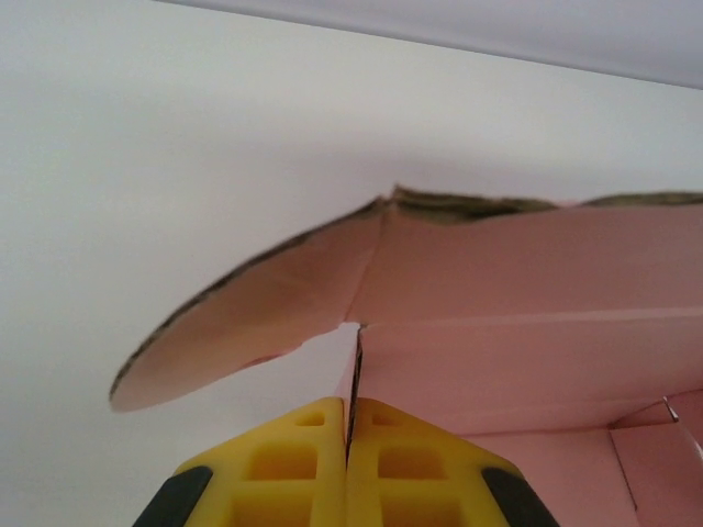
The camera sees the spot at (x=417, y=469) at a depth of 0.072 metres.
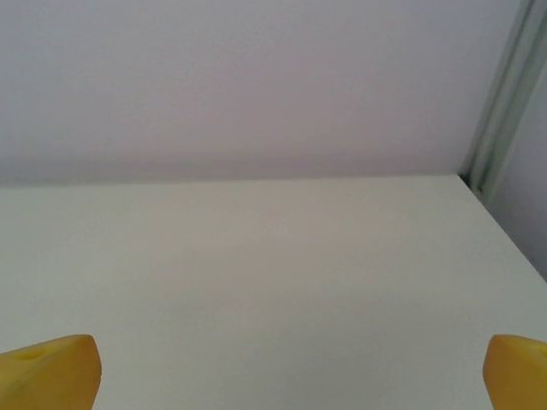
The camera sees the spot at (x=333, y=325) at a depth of 0.317 metres.
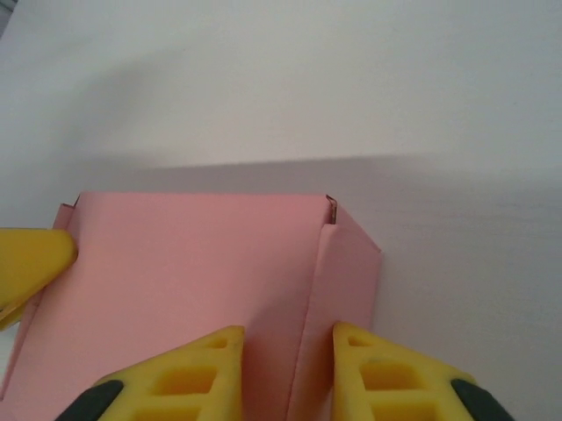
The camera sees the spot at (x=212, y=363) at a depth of 0.070 metres.
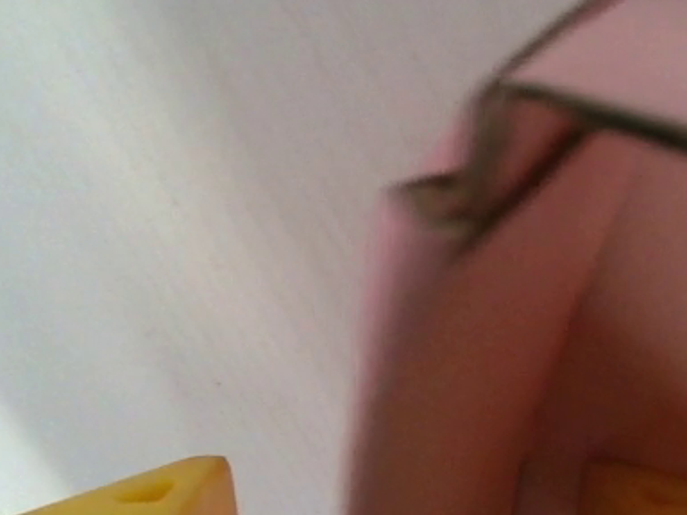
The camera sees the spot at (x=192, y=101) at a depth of 0.101 metres.
